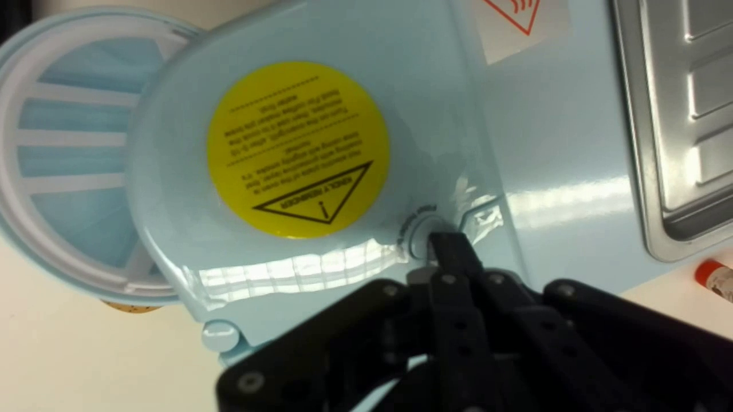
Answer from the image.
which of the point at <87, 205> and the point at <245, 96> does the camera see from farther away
point at <87, 205>
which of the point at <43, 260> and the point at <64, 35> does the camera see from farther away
point at <43, 260>
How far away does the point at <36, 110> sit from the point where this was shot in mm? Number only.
155
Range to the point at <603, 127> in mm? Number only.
176
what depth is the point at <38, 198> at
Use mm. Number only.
163
